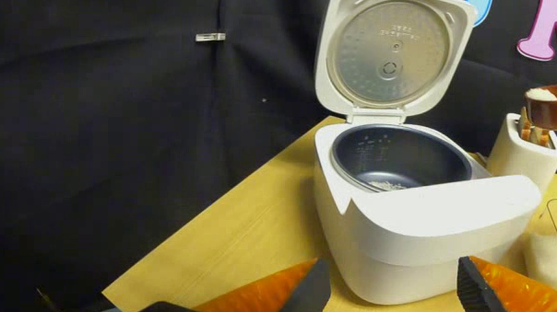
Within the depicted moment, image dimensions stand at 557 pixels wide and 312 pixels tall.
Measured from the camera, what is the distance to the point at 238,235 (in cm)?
44.4

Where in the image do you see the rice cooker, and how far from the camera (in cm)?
[416, 208], 22.8 cm

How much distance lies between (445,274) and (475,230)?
0.085 meters

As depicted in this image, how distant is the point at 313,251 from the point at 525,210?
292 millimetres

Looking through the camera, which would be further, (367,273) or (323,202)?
(323,202)

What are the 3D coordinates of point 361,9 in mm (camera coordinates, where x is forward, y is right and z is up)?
(346, 98, 228)

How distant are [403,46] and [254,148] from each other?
2.293ft

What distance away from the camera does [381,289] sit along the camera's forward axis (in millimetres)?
272

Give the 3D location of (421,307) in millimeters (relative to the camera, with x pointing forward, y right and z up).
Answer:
(303, 160, -231)

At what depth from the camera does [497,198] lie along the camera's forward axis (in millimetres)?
221

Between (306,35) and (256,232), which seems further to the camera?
(306,35)

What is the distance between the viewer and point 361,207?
24.0 cm

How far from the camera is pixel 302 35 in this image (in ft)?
2.572

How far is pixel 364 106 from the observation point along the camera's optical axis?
0.462 m

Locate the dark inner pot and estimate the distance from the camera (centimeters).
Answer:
[397,156], 48.5 centimeters

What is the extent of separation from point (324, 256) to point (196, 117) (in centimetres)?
68.3

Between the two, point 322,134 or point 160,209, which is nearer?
point 322,134

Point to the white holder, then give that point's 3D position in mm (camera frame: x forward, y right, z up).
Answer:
(531, 147), at (373, 433, 8)

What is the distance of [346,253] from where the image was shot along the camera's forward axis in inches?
11.75

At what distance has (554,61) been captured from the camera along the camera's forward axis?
45.5 centimetres
